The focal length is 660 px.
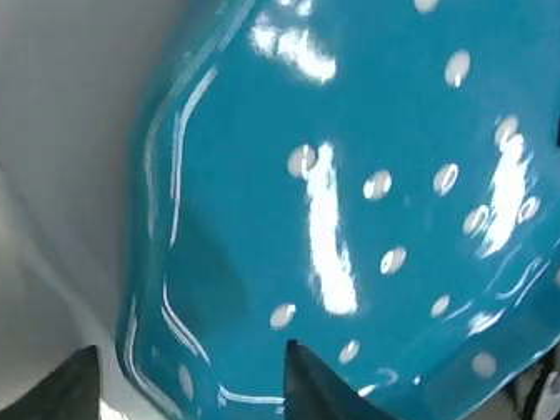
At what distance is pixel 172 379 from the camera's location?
15.0cm

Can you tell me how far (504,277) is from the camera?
0.746 feet

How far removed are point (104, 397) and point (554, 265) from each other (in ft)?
0.534

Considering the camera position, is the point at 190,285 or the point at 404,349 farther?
the point at 404,349

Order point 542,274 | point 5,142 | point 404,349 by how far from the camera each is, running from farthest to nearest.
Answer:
point 542,274 → point 404,349 → point 5,142

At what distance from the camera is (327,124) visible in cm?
15.6

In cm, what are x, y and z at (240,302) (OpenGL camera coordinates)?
(-1.0, -2.3, -16.4)

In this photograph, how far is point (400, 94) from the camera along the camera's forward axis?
165mm

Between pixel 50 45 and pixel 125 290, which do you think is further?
pixel 125 290

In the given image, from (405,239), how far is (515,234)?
50 millimetres

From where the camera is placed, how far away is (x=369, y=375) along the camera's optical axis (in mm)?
210

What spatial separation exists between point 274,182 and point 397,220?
0.046 m

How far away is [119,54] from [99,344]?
0.068 m

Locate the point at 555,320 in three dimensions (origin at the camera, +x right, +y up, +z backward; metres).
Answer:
(0.095, -0.039, -0.235)

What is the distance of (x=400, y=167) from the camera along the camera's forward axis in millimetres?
176

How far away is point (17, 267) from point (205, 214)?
43 mm

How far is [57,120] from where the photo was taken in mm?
135

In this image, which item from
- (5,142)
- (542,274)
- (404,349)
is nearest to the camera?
(5,142)

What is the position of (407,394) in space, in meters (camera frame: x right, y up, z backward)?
(0.043, -0.063, -0.225)

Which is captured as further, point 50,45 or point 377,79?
point 377,79

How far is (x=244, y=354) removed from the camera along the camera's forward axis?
0.561ft

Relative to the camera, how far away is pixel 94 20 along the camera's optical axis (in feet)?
0.449
